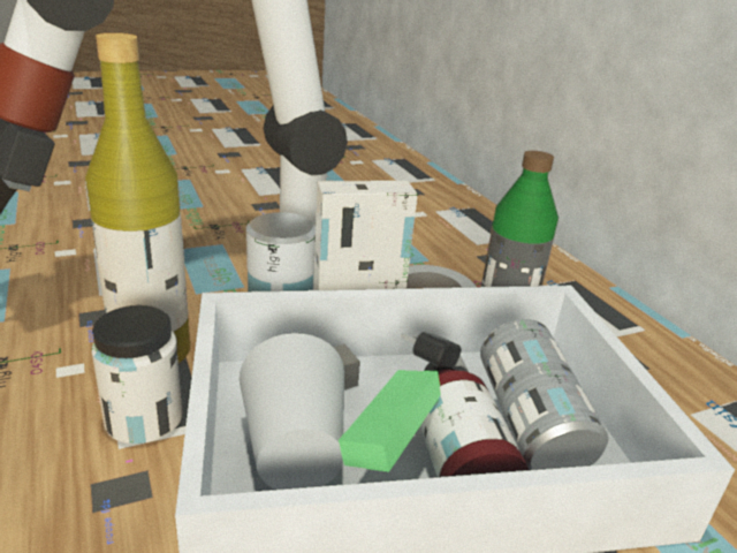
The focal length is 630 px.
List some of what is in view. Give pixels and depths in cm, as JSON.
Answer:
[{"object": "can", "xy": [541, 398], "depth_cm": 47.5}, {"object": "bottle", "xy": [523, 228], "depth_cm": 63.1}]

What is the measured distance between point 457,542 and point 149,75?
1.616 metres

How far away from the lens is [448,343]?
53.6 cm

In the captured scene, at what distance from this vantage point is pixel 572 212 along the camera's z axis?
1.027m

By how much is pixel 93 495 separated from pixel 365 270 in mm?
314

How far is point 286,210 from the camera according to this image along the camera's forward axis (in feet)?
2.477

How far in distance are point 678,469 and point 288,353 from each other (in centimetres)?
29.7

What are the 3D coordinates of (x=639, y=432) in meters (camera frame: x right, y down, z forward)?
(0.229, 0.132, 0.528)

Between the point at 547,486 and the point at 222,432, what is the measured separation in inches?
10.72

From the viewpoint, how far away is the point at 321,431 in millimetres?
443

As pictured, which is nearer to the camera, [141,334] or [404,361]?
[141,334]

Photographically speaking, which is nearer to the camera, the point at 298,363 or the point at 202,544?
the point at 202,544

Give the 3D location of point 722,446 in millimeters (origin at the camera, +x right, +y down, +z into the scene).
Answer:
(325, 156, 573)

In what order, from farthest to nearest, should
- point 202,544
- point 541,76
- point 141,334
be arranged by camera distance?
point 541,76
point 141,334
point 202,544

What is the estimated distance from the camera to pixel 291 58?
654 millimetres

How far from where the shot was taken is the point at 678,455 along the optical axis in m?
0.480

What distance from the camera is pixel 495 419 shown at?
1.585 ft

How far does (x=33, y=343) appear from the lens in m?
0.630
